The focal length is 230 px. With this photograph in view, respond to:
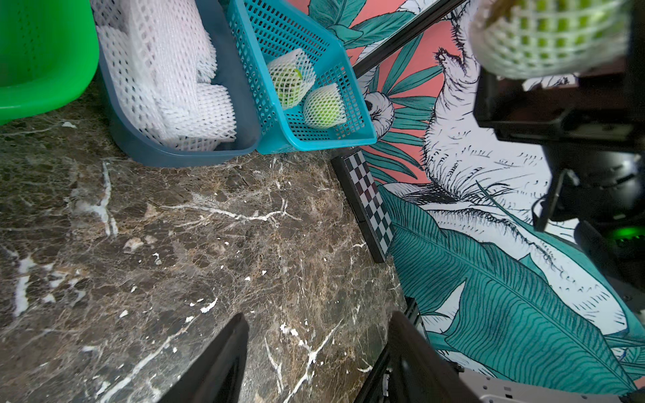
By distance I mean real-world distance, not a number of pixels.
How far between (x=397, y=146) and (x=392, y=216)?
21.4 cm

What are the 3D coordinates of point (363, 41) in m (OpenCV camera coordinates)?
(0.139, -0.430, 0.674)

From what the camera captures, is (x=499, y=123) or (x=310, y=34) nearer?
(x=499, y=123)

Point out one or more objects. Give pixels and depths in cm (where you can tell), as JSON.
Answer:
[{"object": "blue basket", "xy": [314, 144], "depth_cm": 33.5}, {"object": "grey bin", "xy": [181, 159]}]

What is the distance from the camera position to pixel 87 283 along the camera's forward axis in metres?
0.20

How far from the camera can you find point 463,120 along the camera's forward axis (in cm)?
61.6

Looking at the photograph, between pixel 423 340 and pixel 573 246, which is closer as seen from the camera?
pixel 423 340

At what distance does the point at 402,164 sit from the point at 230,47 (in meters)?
0.57

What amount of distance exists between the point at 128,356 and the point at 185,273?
78mm

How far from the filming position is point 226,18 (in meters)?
0.33

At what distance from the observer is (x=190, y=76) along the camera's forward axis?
0.26 m

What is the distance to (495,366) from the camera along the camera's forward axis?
2.033 feet

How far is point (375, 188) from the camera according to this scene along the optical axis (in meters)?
0.67

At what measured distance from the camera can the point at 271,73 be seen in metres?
0.41

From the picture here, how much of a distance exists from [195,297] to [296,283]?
0.16 meters

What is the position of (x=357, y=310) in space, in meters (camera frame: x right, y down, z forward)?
(0.086, 0.230, 0.482)

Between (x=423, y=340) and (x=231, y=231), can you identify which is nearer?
(x=423, y=340)

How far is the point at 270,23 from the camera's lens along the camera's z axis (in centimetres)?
41.1
